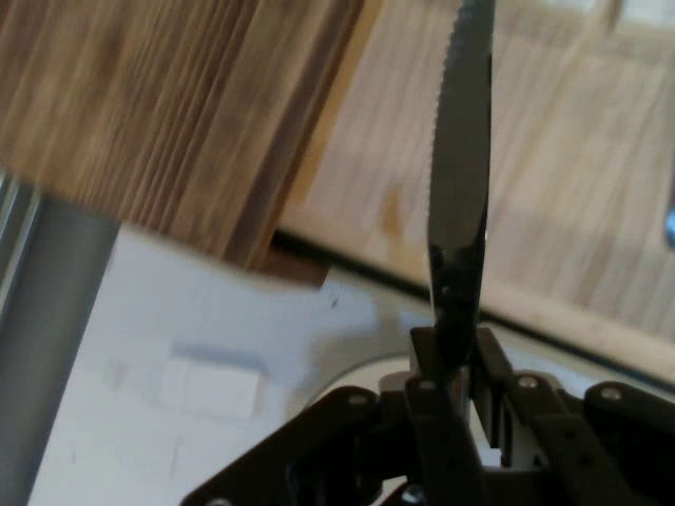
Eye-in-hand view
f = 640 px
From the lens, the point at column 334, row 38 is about 335 millimetres away.
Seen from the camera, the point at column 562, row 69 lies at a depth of 411 millimetres.
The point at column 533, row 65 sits 418 millimetres from the camera.
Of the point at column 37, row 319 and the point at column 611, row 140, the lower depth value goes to the point at column 611, row 140.
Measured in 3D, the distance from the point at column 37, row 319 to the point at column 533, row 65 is 539 millimetres.
